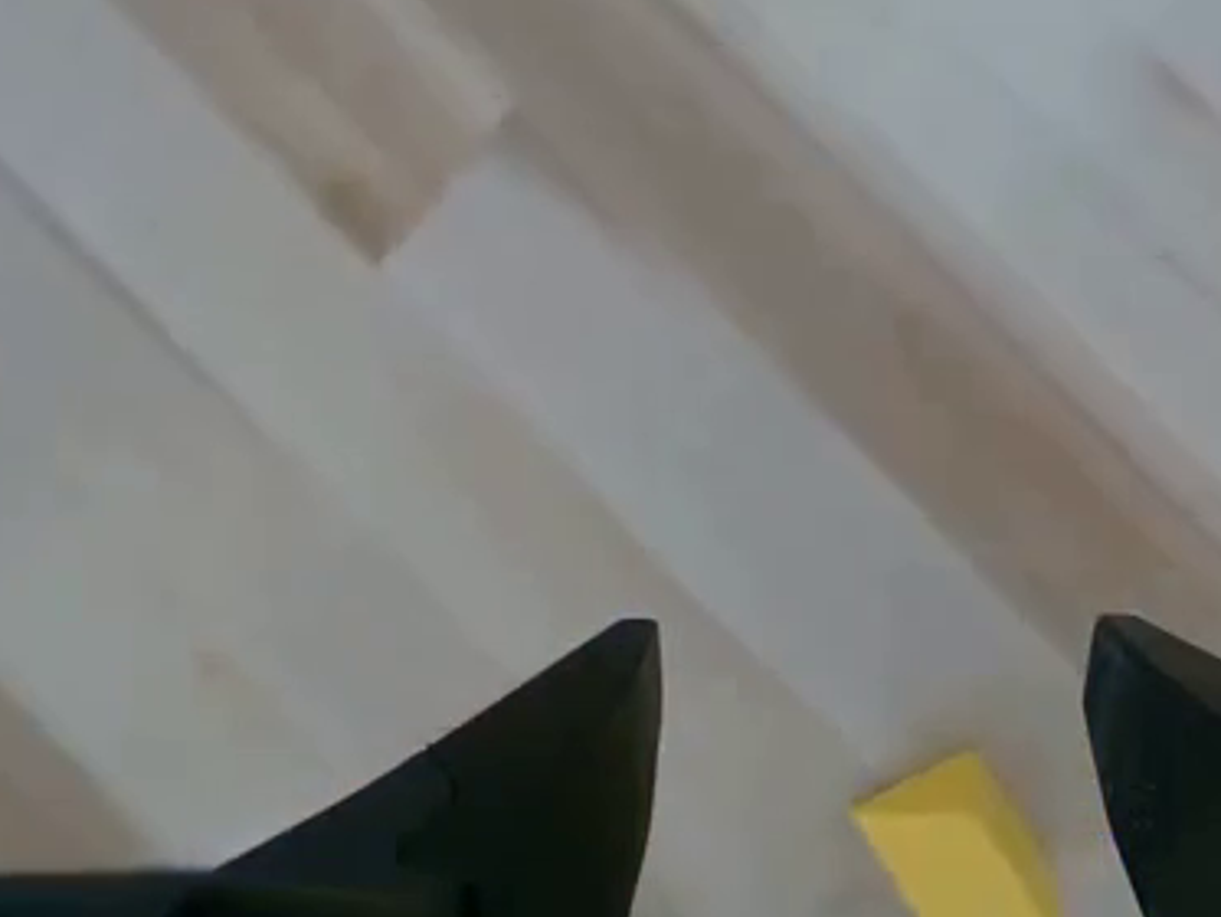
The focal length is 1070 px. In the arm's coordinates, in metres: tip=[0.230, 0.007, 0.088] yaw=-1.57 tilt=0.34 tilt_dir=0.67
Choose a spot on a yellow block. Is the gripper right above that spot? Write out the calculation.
Yellow block: pixel (947, 833)
Spot straight below the gripper: (938, 530)
Error right in the picture ~ 0.004 m
Error up in the picture ~ -0.055 m
Picture right, in the arm's axes = (cos(yaw), sin(yaw)) = (cos(-1.57), sin(-1.57)) = (0.001, -1.000)
Picture up, in the arm's axes = (-sin(yaw), cos(yaw)) = (1.000, 0.001)
Move = error right * picture right + error up * picture up = 0.004 * (0.001, -1.000) + (-0.055) * (1.000, 0.001) = (-0.055, -0.004) m
Target = tip + move = (0.230, 0.007) + (-0.055, -0.004) = (0.175, 0.003) m
Length of the move = sqrt((-0.055)**2 + (-0.004)**2) = 0.055 m
Lined up (within 0.02 m)? 0.055 >= 0.02, so no
